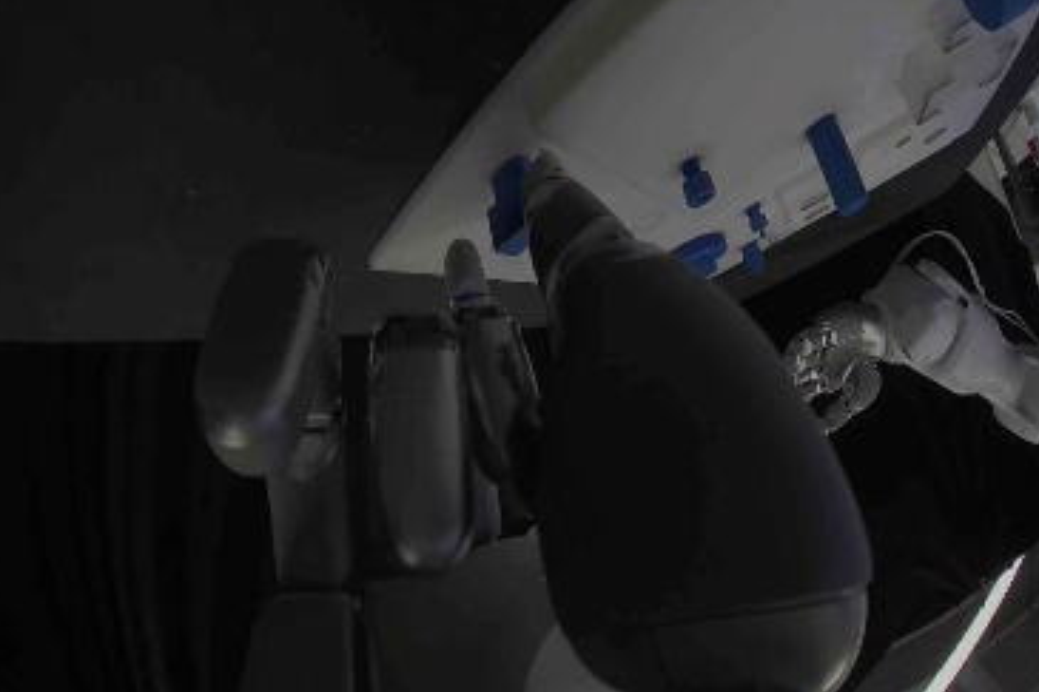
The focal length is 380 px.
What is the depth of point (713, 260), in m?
0.32
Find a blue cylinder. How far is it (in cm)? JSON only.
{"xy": [832, 152], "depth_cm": 14.3}
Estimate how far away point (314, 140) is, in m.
0.11
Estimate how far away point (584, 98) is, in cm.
10.9
